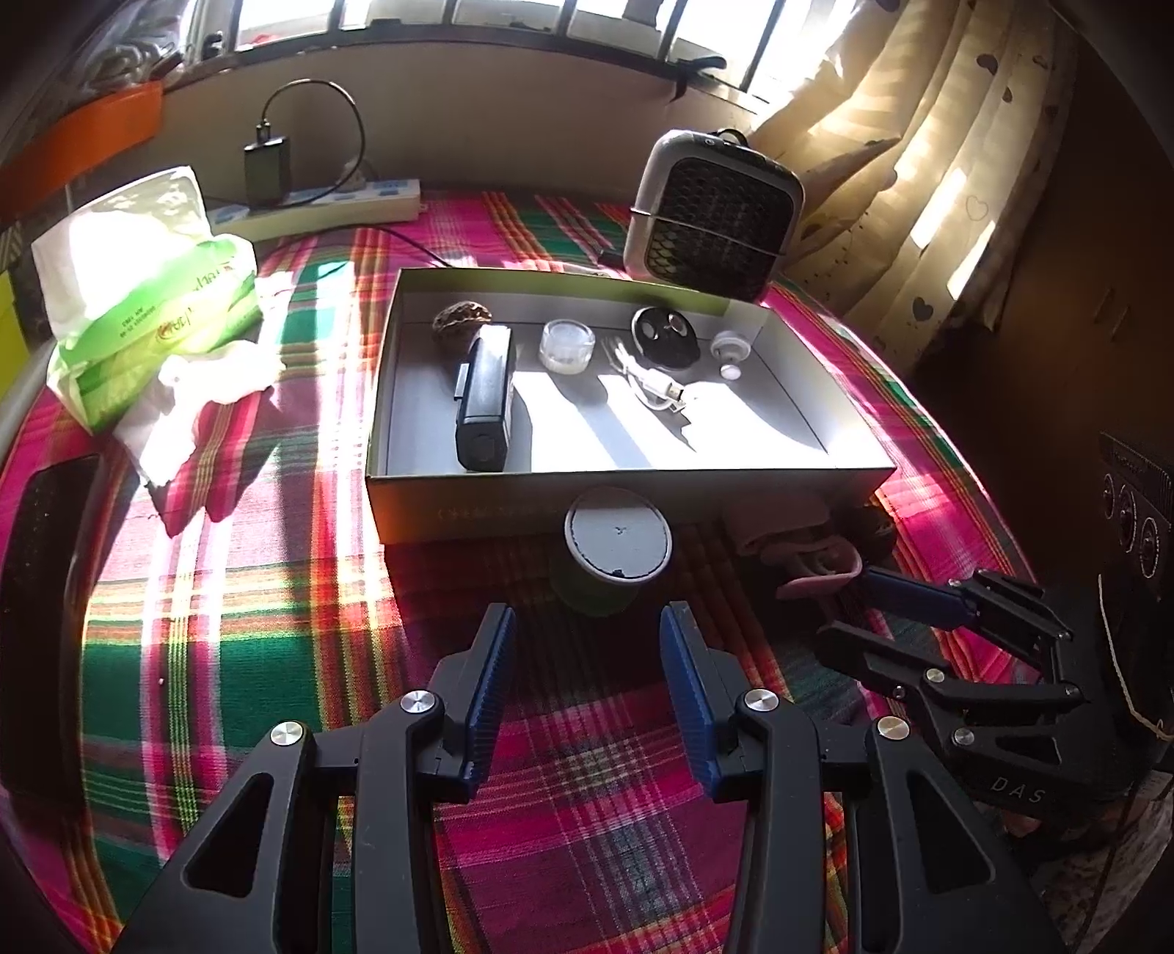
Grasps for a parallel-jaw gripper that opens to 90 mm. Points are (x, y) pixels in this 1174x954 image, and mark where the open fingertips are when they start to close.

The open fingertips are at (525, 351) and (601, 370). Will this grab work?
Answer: Yes

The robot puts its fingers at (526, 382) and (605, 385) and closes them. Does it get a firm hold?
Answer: No

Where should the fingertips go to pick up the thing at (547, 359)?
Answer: [[519, 346], [608, 368]]

